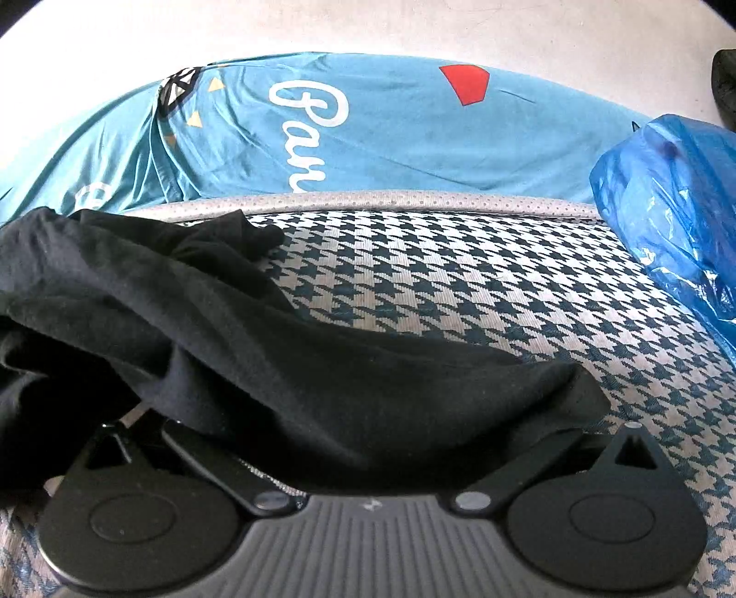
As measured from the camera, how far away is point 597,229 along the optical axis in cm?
30.7

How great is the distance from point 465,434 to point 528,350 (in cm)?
10.5

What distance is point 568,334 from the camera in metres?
0.181

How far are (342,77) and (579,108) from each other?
29.0cm

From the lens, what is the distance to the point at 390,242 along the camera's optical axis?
25.4cm

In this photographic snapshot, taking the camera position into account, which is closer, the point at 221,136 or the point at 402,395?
the point at 402,395

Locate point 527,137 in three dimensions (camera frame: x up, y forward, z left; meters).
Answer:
(0.206, 0.319, -0.177)

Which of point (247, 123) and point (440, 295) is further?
point (247, 123)

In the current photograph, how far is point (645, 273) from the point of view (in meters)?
0.240

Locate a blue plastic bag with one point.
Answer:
(666, 221)

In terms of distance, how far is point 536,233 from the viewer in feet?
0.930

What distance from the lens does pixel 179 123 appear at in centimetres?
28.2

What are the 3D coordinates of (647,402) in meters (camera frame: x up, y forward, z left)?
(-0.045, 0.139, -0.152)

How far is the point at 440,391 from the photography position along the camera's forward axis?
0.093 metres

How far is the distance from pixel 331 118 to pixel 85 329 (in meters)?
0.305

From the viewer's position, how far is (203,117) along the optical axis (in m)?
0.284

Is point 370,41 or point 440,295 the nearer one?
point 440,295

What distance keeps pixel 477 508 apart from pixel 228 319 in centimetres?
7.5
